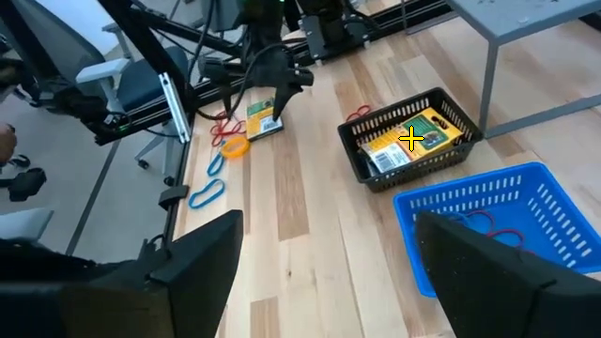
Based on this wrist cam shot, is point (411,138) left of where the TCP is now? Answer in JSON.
{"result": false}
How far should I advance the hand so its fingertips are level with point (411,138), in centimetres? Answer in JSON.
{"result_cm": 30.6}
